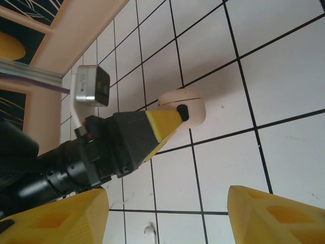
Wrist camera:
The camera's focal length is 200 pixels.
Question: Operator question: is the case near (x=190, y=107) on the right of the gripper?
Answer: Yes.

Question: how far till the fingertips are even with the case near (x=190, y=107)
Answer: The case near (x=190, y=107) is 13.3 cm ahead.

